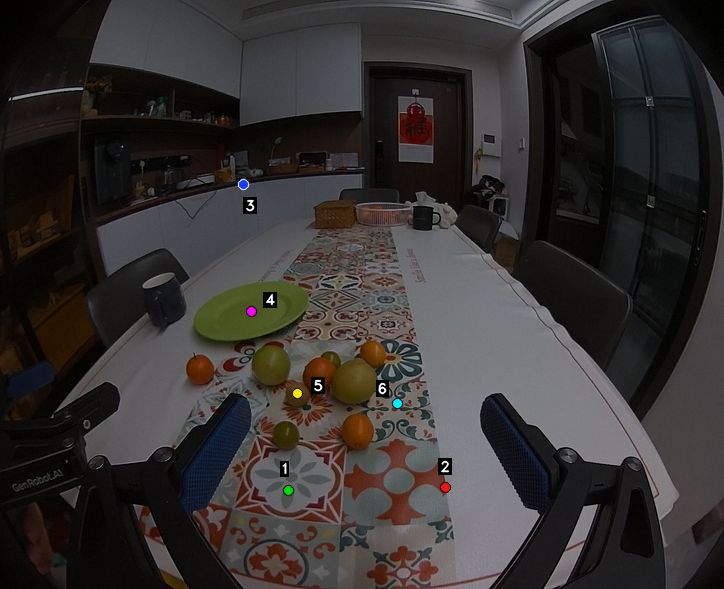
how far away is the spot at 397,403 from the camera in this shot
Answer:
The spot at 397,403 appears at a camera distance of 30.7 centimeters.
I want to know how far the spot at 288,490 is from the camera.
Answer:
The depth at the spot at 288,490 is 20.8 centimeters.
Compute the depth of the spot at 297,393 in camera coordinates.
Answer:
In camera coordinates, the spot at 297,393 has a depth of 29.2 centimeters.
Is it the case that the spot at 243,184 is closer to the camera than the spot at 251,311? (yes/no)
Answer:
No.
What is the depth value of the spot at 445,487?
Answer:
The estimated depth of the spot at 445,487 from the camera is 20.9 centimeters.
